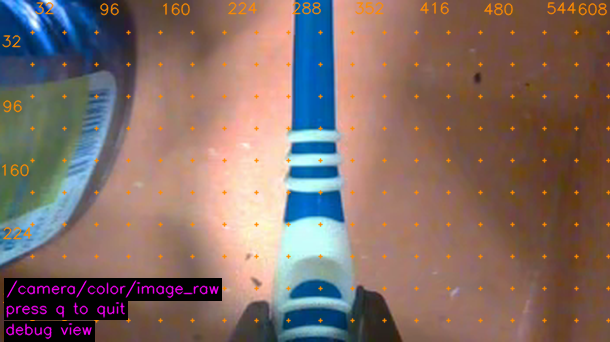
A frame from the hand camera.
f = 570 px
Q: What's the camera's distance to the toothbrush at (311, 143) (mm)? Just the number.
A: 91
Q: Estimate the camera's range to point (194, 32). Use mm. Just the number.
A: 170
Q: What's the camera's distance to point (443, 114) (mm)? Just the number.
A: 163
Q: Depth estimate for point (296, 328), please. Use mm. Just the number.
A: 87
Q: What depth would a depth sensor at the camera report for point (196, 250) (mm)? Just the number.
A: 185
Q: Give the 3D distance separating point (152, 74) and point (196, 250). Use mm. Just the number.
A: 58
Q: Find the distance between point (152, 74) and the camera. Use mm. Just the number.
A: 175
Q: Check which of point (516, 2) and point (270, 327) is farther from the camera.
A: point (516, 2)
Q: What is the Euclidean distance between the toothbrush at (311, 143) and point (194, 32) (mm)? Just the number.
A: 95
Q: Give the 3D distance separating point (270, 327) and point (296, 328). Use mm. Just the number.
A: 5
